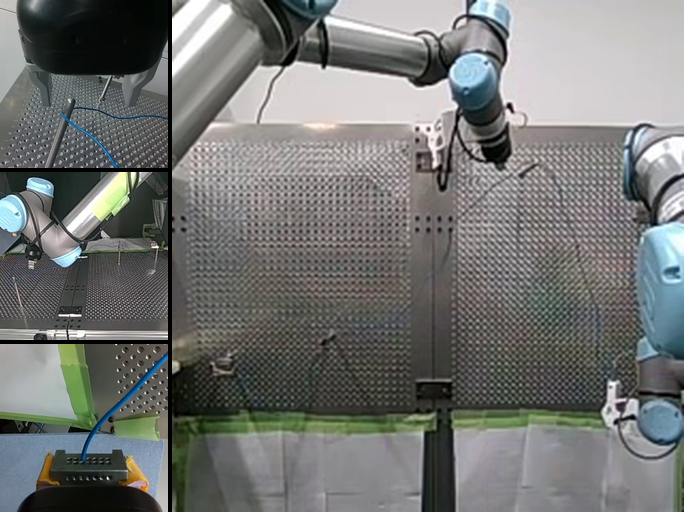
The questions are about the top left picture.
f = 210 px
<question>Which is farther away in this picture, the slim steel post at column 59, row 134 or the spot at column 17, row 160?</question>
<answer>The spot at column 17, row 160.</answer>
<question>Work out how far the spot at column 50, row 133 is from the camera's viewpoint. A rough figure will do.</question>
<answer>0.44 m.</answer>
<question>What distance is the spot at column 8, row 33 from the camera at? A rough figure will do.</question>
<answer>1.17 m.</answer>
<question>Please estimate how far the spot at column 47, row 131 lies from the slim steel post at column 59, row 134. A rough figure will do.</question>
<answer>0.15 m.</answer>
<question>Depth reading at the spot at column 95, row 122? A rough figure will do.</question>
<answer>0.52 m.</answer>
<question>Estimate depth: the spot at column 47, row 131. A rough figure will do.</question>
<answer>0.44 m.</answer>
